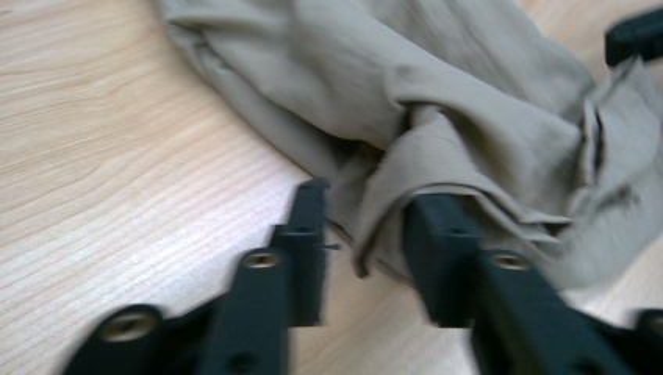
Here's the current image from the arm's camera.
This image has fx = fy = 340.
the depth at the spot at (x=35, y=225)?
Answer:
16.1 centimeters
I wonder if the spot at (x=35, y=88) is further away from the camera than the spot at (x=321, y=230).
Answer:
yes
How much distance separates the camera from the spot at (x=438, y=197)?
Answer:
9.1 centimeters
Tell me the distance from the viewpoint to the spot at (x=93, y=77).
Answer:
20.8 centimeters
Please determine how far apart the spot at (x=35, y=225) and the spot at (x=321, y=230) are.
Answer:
16.1 centimeters
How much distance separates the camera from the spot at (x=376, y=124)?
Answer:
16.2 centimeters
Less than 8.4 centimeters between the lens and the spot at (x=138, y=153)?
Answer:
no
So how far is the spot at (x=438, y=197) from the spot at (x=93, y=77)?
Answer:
22.3 centimeters
